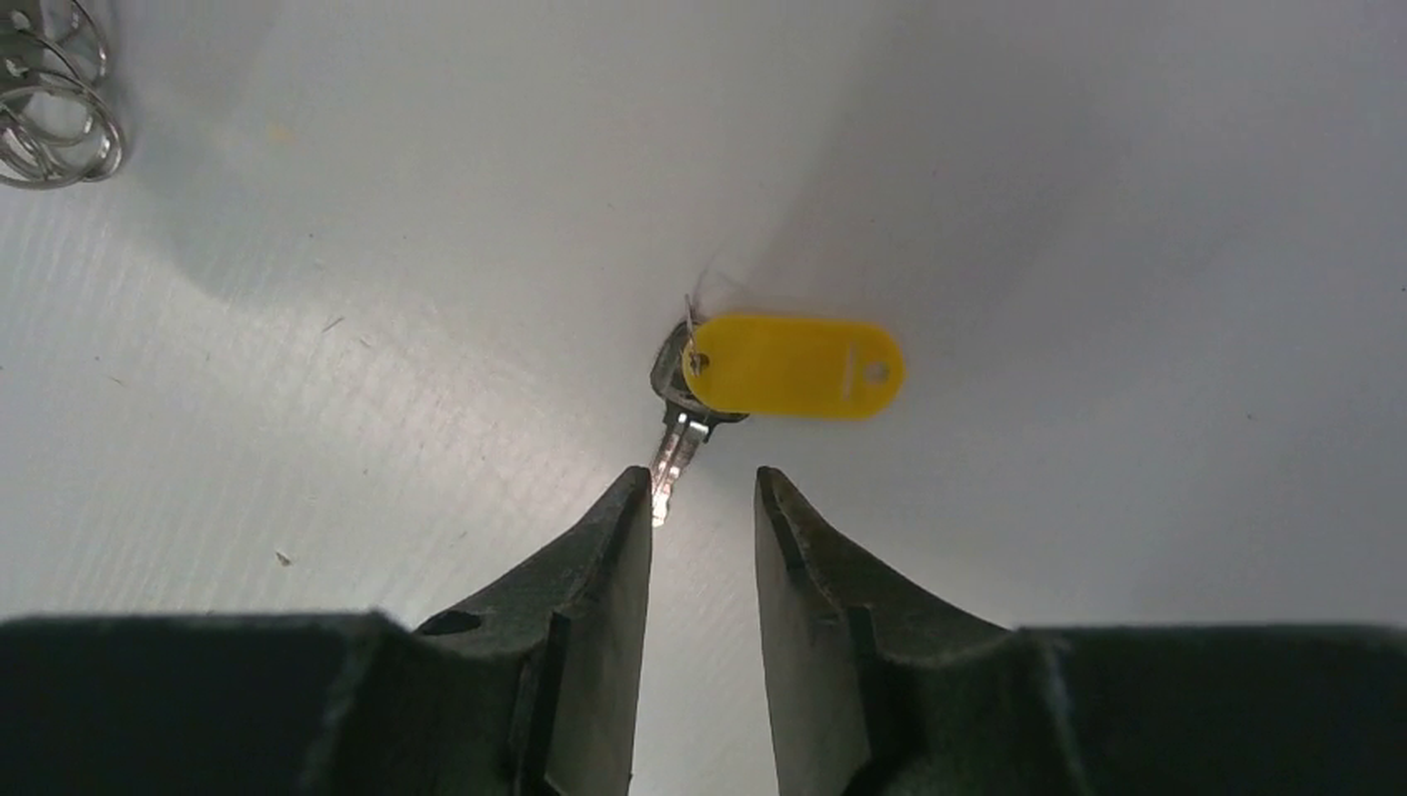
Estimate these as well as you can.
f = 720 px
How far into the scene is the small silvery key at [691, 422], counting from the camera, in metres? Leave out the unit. 0.165
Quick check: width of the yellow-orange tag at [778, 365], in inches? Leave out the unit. 0.8
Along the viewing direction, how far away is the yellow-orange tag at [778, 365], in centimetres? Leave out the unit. 15.5
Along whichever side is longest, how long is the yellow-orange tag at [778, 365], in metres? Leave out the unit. 0.048
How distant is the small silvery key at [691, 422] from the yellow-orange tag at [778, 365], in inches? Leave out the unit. 1.0
